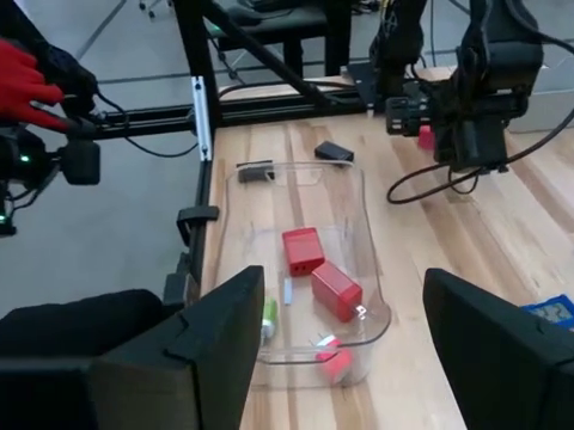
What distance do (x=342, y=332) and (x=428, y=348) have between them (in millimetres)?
95

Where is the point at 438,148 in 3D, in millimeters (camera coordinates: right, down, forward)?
(217, -95, 545)

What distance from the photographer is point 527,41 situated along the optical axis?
38.8 centimetres

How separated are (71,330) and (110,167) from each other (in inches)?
72.15

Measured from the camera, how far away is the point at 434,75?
880 millimetres

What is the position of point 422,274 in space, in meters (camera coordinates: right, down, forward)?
(0.174, 0.076, 0.486)

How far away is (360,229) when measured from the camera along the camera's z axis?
0.548m

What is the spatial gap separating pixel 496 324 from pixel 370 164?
0.611 meters

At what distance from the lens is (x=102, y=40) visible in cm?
376.8

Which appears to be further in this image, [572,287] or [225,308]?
[572,287]

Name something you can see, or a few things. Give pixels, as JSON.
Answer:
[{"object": "clear tray", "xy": [362, 258]}]

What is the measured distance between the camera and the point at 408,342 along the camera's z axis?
1.378 ft

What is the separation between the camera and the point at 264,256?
530mm

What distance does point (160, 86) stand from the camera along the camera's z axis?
2935mm

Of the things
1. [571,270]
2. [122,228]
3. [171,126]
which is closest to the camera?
[571,270]

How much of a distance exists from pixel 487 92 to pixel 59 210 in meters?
2.140

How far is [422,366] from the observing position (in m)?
0.398

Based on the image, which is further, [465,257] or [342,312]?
[465,257]
